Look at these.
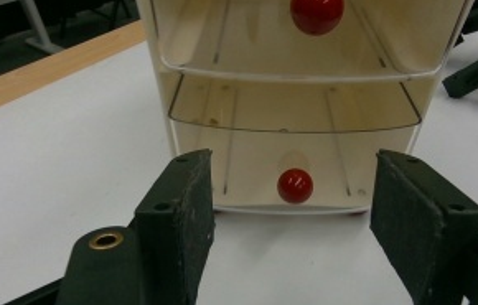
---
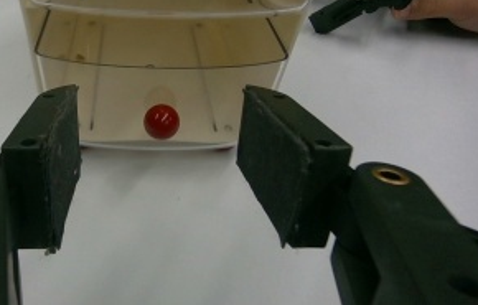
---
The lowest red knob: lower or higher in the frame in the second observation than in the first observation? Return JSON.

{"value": "higher"}

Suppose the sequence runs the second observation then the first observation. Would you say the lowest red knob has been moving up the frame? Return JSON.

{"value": "no"}

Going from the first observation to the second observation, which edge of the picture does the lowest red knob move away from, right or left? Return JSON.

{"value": "right"}

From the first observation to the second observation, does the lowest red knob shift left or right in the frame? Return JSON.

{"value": "left"}

